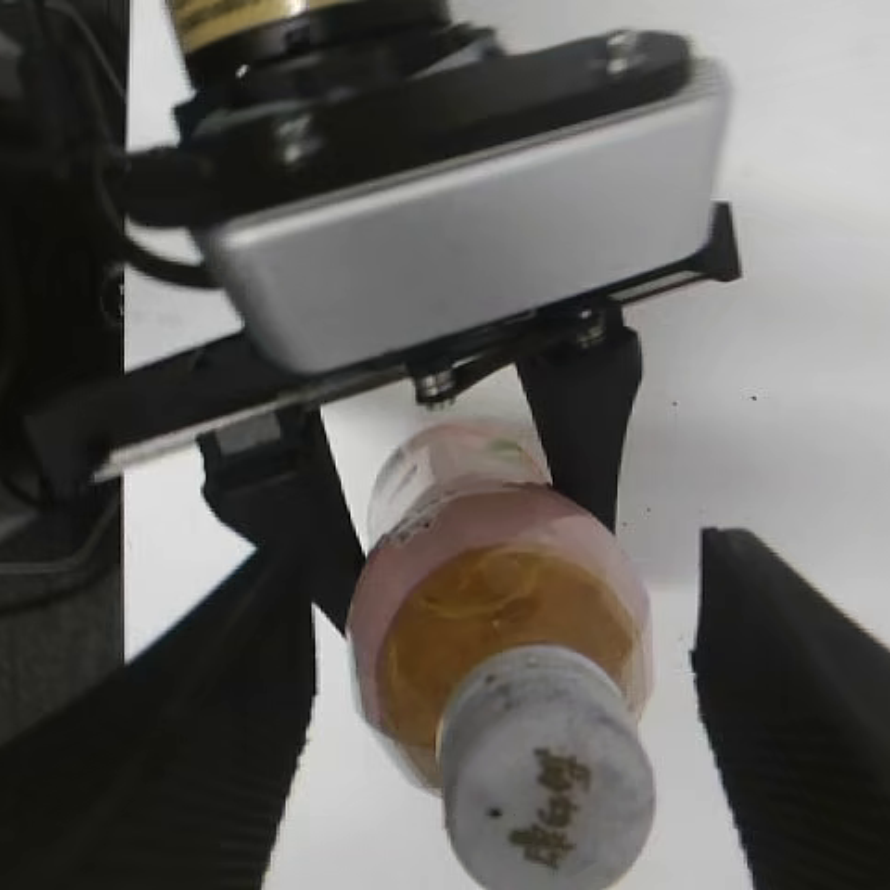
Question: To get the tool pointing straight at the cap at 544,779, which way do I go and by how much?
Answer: Right 0.4 cm and down 1.9 cm.

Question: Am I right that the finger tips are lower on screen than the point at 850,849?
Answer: No.

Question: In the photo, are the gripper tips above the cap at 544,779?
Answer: Yes.

